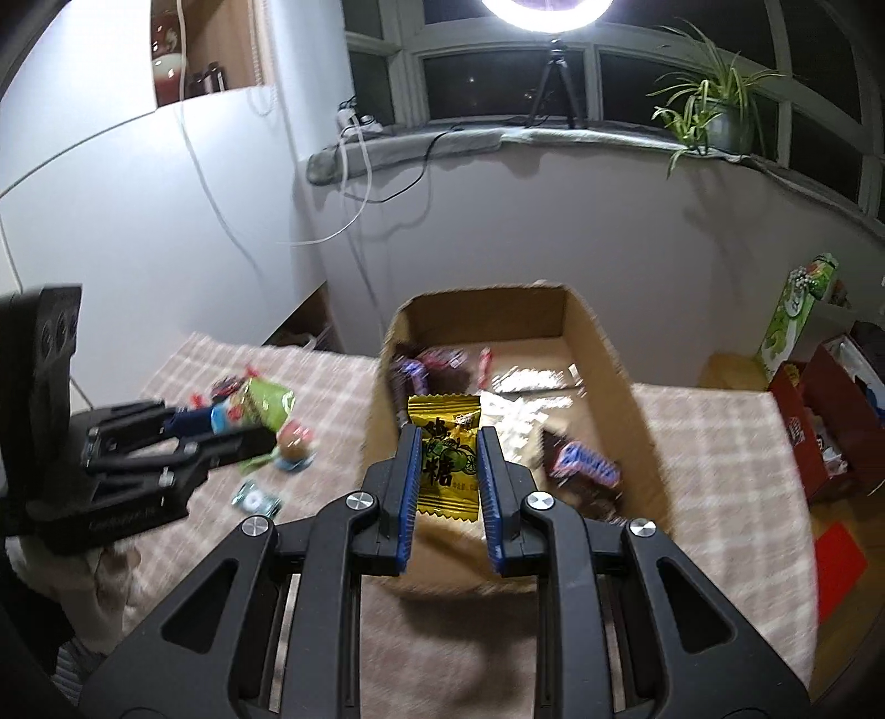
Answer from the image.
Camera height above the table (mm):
224
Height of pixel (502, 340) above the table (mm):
0
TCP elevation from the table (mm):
113
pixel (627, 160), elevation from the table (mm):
140
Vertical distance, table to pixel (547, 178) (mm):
94
